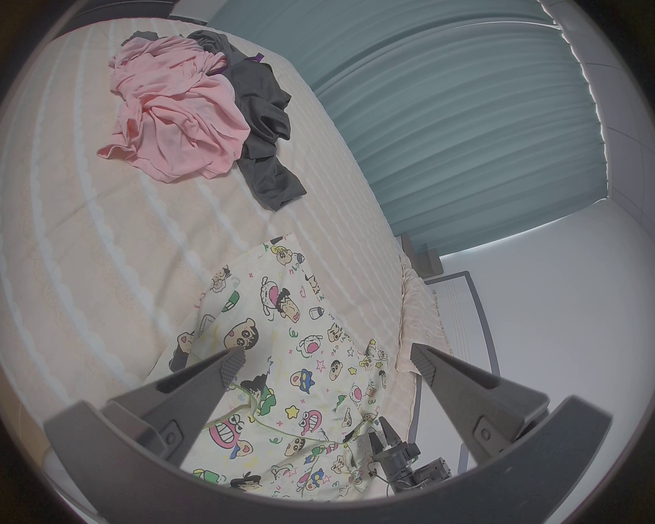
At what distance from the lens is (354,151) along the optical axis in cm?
121.7

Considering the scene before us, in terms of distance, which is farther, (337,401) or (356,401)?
(356,401)

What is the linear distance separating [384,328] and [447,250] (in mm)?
1330

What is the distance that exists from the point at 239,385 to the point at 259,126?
0.423 meters

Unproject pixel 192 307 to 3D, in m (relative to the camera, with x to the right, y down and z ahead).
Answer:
(-0.160, 0.054, 0.177)

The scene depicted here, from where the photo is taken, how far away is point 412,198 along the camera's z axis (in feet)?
4.303

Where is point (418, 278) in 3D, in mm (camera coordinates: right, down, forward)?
(575, 103, 1031)

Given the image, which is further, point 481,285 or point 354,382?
point 481,285

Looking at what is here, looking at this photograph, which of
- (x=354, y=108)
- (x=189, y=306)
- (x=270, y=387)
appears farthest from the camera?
(x=354, y=108)

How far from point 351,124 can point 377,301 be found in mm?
1253

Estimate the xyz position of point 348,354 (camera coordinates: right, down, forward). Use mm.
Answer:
(51, 217, 382)

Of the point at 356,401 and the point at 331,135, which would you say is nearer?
the point at 356,401

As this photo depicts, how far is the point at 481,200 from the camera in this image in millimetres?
1098

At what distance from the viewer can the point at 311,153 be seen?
0.544 metres

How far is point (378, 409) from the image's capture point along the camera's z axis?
14.63 inches

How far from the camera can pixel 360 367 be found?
0.397 metres

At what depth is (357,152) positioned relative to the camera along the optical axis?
3.981ft

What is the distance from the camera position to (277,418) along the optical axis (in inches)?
7.96

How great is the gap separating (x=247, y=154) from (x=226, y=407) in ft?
1.322

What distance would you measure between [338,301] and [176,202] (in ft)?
1.225

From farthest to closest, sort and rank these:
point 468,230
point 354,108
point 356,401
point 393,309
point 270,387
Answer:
point 468,230 → point 354,108 → point 393,309 → point 356,401 → point 270,387

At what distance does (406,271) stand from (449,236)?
0.804 m

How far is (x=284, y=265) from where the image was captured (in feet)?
1.021
